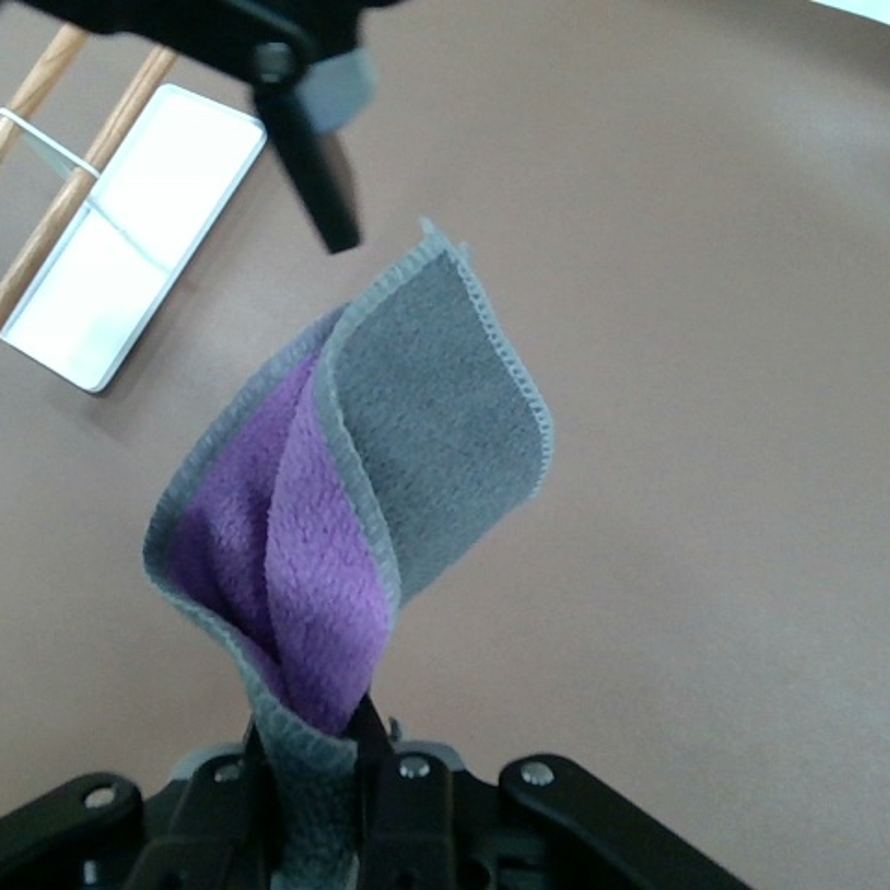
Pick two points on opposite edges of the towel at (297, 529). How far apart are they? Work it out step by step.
Physical size ≈ 5.8 cm
Opposite edges: (178, 471), (420, 590)
Size in the image = sqrt((420 - 178)^2 + (590 - 471)^2) = 270 px
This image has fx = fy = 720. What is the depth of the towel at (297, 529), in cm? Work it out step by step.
Depth = focal length * physical size / size in the image = 720 * 5.8 / 270 = 15.5 cm
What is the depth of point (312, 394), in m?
0.141
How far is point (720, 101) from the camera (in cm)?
47.9
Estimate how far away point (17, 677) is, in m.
0.467
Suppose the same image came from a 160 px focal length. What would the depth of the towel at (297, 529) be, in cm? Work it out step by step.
Depth = focal length * physical size / size in the image = 160 * 5.8 / 270 = 3.4 cm
